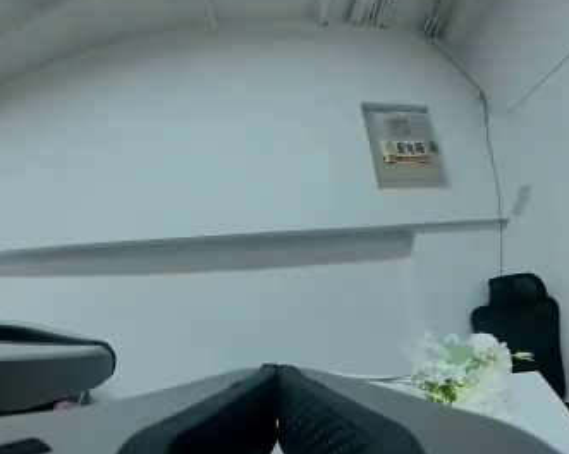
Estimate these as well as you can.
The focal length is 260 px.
Q: Which of point x=200, y=19 and point x=418, y=255 is at the front, depth-wise?
1. point x=200, y=19
2. point x=418, y=255
A: 2
Q: Give me the depth of point x=267, y=126.
1. 0.29 m
2. 0.62 m
3. 1.36 m
4. 0.13 m
A: 3
Q: distance point x=122, y=95 and point x=287, y=134
1. 0.55 m
2. 0.27 m
3. 1.10 m
4. 0.14 m
A: 3
Q: Between point x=122, y=95 and point x=88, y=220, which is further from where the shot was taken?
1. point x=88, y=220
2. point x=122, y=95
A: 2
Q: Need depth of point x=191, y=305 from the camera.
1. 0.46 m
2. 1.24 m
3. 0.28 m
4. 0.75 m
A: 2
Q: the camera and point x=287, y=134 less than 0.6 m apart?
1. Yes
2. No
A: 2
